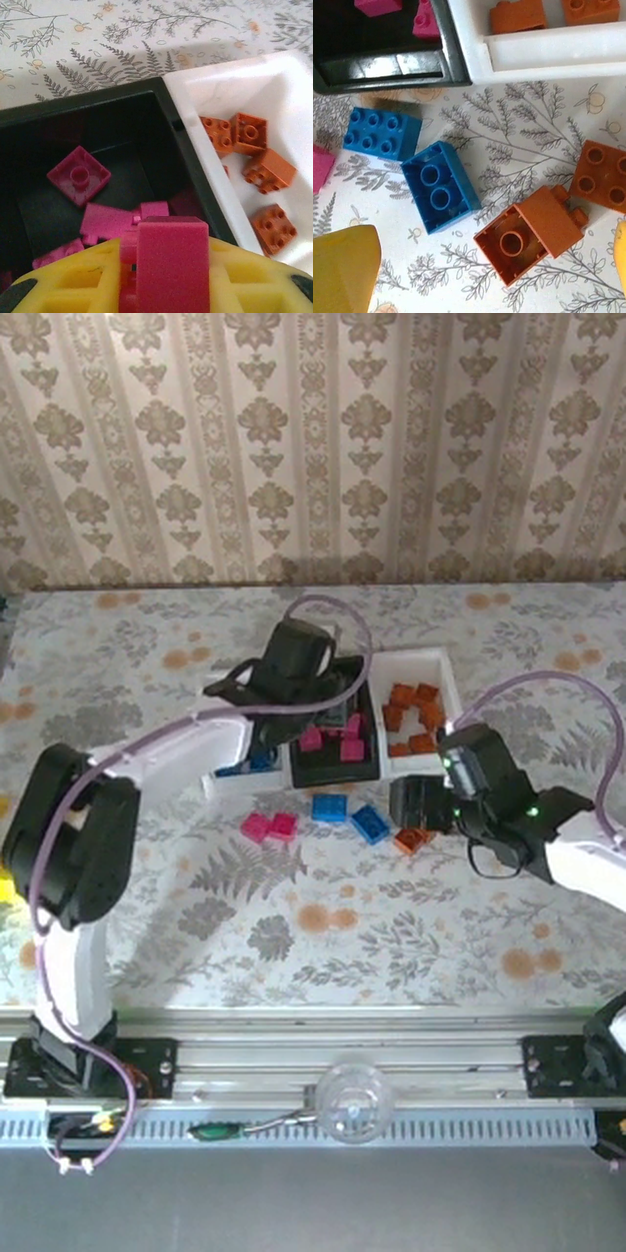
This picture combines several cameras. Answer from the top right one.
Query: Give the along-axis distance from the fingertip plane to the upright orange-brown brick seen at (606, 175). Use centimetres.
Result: 6.7cm.
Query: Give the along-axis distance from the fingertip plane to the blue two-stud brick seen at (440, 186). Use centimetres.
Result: 8.9cm.
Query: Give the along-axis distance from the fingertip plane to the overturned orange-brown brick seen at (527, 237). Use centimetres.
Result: 5.9cm.
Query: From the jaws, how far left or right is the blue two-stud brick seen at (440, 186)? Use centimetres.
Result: 3.3cm to the left.
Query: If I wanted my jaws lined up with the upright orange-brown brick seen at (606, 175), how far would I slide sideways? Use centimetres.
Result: 5.9cm to the right.
